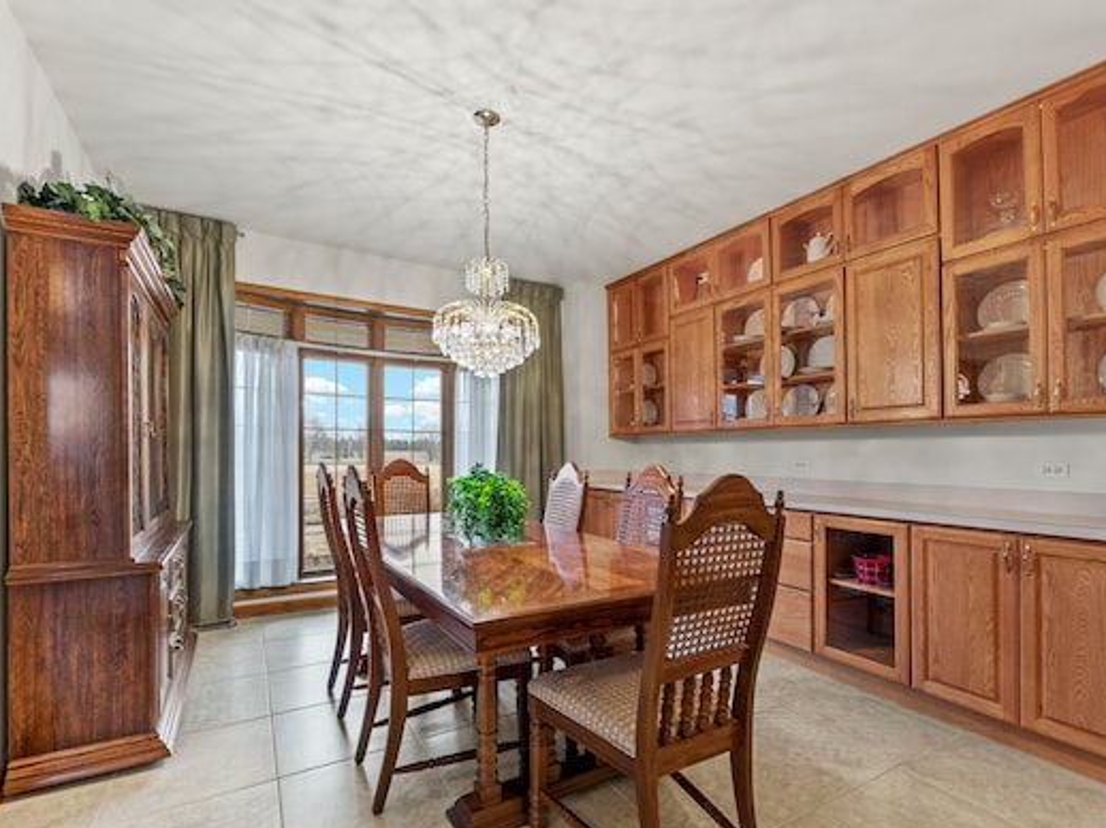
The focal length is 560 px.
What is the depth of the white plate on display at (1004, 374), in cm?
260.7
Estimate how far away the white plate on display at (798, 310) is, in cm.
340.2
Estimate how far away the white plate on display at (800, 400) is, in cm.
343.9
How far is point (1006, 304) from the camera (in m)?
2.580
